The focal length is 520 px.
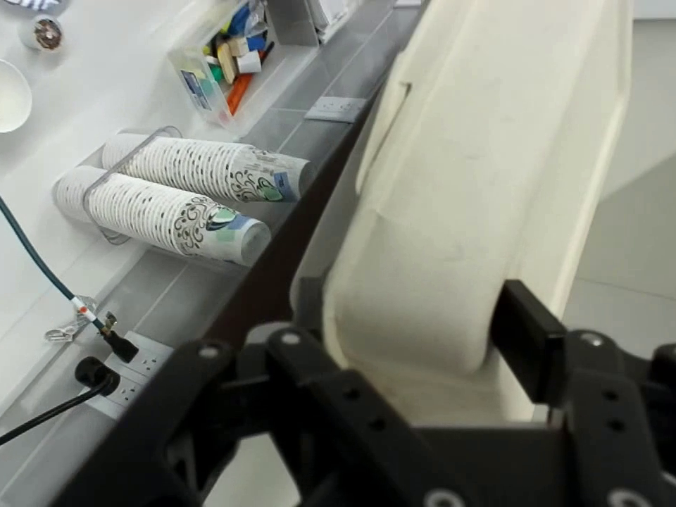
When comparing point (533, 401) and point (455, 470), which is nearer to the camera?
point (455, 470)

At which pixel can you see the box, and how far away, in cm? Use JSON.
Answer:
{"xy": [449, 212], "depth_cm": 15.5}

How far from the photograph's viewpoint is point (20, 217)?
2.550 ft

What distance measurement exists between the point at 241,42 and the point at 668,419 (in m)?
1.096

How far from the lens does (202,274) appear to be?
80.8 centimetres

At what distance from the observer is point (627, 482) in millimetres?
74

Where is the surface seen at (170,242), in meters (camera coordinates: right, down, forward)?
(-0.232, -0.015, 0.700)

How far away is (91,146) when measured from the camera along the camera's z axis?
85.8cm

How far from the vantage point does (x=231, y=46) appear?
1051mm

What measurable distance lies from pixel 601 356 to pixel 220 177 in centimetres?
70.3

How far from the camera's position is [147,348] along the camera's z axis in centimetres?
72.6

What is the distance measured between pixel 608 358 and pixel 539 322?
2.2cm

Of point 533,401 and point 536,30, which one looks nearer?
point 533,401

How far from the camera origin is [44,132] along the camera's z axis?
30.75 inches

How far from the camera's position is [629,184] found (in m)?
0.503

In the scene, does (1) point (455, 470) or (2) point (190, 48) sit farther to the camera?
(2) point (190, 48)

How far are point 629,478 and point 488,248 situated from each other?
0.084 m

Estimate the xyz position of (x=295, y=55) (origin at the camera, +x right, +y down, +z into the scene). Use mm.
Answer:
(-98, -452, 1175)
